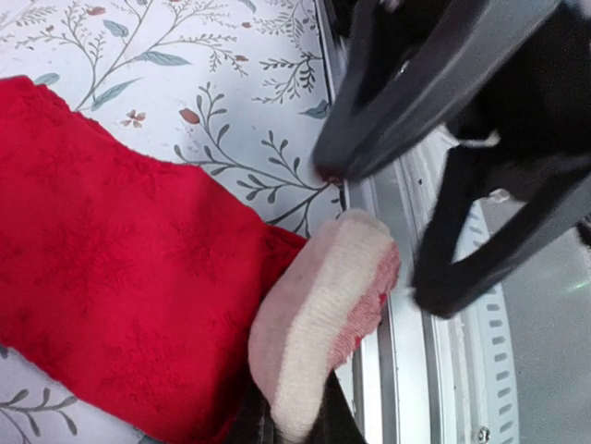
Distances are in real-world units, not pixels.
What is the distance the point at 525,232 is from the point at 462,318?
10.4 centimetres

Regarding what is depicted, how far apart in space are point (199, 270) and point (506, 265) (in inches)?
3.41

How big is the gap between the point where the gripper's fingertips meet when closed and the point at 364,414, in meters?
0.04

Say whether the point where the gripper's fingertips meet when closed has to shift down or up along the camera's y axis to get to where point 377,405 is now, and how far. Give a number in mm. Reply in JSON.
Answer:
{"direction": "down", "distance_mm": 25}

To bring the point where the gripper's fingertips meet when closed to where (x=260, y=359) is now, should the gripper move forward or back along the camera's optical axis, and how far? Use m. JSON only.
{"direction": "back", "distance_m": 0.018}

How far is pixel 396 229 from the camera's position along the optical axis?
6.25 inches

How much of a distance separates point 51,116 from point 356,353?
153mm

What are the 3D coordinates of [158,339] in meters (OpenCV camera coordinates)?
(-0.039, 0.035, 0.081)

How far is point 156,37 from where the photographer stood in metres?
0.15

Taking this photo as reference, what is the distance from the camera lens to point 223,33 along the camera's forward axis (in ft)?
0.56

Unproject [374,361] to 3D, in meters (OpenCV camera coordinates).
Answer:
(0.034, 0.060, 0.120)

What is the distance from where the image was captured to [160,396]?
7.6cm

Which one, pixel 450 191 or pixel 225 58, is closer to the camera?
pixel 450 191

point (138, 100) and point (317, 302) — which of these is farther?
point (138, 100)

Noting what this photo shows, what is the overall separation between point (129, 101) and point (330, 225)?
10.5 centimetres

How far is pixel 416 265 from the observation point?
0.09m

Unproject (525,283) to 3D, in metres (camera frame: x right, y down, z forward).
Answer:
(0.185, 0.052, 0.199)

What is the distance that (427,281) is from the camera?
3.09 inches

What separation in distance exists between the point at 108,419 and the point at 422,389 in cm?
12.7

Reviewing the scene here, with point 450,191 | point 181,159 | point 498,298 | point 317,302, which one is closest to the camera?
point 317,302

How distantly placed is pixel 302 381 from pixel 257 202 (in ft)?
0.26

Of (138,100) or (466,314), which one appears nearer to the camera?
(138,100)

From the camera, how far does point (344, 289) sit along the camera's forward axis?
0.254 feet

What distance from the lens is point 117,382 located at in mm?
73

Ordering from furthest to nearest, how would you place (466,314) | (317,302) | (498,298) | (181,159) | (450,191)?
(498,298) > (466,314) > (181,159) > (450,191) > (317,302)

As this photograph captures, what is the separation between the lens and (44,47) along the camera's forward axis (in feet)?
0.37

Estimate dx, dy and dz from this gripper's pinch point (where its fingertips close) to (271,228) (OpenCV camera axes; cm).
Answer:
(-0.8, -4.8, 1.8)
